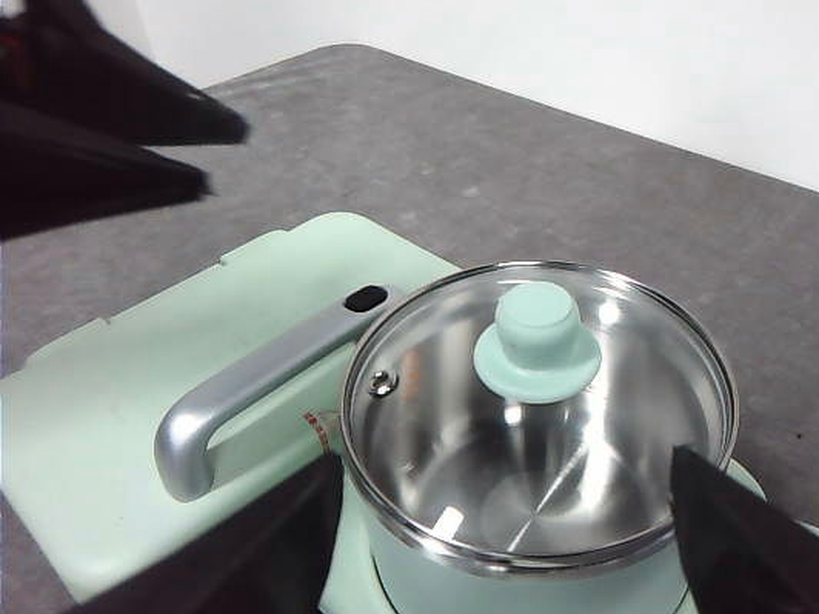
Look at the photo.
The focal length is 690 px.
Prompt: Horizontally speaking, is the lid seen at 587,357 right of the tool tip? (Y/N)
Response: Y

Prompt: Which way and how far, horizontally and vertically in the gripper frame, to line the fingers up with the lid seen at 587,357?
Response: right 3 cm / down 4 cm

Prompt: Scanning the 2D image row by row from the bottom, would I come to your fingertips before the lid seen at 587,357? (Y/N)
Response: Y

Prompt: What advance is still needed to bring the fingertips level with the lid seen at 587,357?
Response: 13 cm

